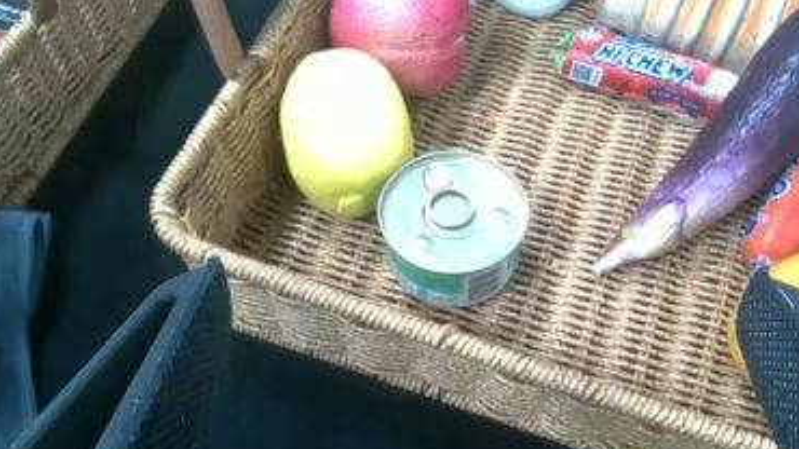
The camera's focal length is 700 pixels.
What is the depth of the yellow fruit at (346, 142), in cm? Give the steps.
True span ≈ 7.7 cm
Endpoints: (346, 50), (346, 216)
Span in the image = 216 − 50 = 166 px
Depth = focal length × true span / span in the image = 700 × 7.7 / 166 = 32.5 cm
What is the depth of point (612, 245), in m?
0.335
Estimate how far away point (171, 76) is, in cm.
40.4
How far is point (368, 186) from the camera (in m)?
0.323
